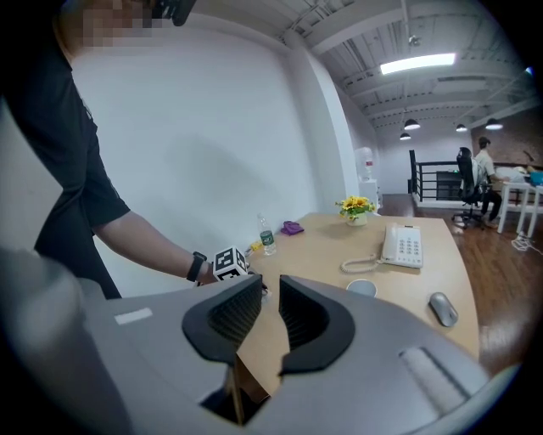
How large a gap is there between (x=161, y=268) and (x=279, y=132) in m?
1.063

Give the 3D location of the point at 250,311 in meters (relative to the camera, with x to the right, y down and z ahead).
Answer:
(-0.017, 0.079, 0.089)

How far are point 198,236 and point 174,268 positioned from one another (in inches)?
15.36

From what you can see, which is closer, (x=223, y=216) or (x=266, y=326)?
(x=266, y=326)

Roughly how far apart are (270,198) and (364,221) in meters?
0.618

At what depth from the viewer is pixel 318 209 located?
1259 mm

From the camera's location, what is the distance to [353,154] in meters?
1.288

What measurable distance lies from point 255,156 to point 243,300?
2.743 ft

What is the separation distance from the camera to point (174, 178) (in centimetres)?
51.9

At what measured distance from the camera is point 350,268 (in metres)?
0.414

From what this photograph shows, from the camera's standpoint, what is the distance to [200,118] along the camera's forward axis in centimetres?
55.4

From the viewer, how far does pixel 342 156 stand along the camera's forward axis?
107.0cm

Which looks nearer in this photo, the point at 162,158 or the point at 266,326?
the point at 266,326

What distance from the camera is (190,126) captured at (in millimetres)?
530

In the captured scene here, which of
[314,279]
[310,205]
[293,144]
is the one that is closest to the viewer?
[314,279]

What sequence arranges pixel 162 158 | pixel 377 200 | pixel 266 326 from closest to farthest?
pixel 266 326 < pixel 162 158 < pixel 377 200

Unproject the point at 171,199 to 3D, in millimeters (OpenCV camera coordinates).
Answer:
(-478, -74, 519)

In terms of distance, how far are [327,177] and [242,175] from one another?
34.09 inches

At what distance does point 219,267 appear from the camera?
11.11 inches

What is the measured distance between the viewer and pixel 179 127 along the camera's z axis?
498mm

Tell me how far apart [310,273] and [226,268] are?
33.0cm

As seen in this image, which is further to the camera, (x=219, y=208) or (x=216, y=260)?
(x=219, y=208)

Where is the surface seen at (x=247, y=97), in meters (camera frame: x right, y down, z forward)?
(-0.173, -0.825, 0.705)
